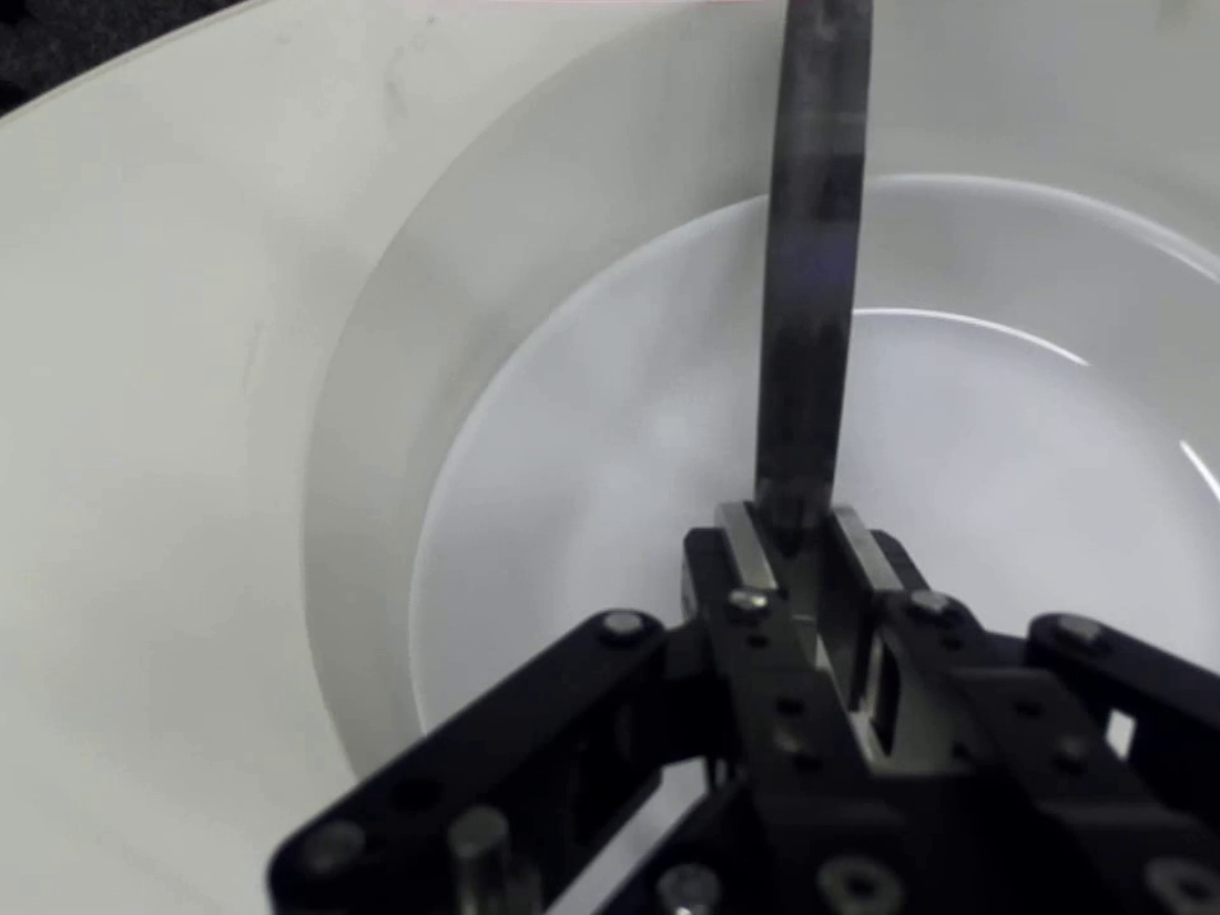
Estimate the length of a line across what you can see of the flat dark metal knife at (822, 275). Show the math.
True size: about 1.5 cm
Endpoints: (765, 271), (856, 278)
Size in the image = sqrt((856 - 765)^2 + (278 - 271)^2) = 91 px
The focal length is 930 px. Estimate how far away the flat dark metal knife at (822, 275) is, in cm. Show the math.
Distance from the camera = focal length * true size / size in the image = 930 * 1.5 / 91 = 15.3 cm
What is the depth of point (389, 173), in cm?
20.6
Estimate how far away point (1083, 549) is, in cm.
19.0
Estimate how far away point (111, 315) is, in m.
0.224
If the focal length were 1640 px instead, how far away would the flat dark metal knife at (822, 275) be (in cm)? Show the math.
Distance from the camera = focal length * true size / size in the image = 1640 * 1.5 / 91 = 27.0 cm
